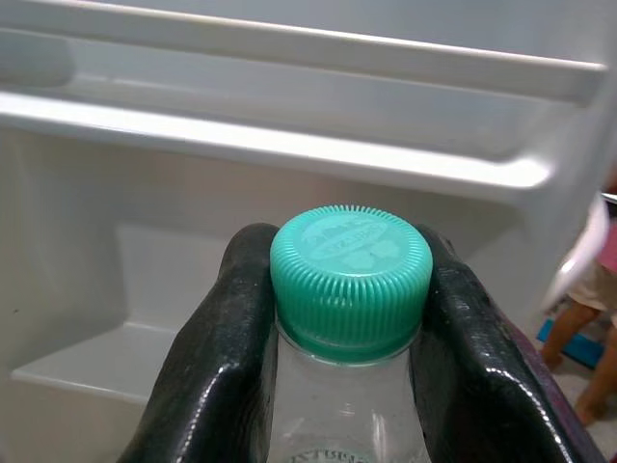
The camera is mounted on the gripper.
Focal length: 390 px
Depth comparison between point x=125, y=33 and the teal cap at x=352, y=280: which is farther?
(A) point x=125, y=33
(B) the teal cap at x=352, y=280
A

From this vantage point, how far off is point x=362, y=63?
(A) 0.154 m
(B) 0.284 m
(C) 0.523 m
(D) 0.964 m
A

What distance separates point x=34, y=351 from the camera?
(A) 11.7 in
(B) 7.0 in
A

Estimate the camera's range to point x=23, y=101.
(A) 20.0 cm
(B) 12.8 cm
A

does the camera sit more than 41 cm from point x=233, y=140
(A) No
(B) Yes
A

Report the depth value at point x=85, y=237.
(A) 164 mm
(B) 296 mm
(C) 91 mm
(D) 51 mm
B

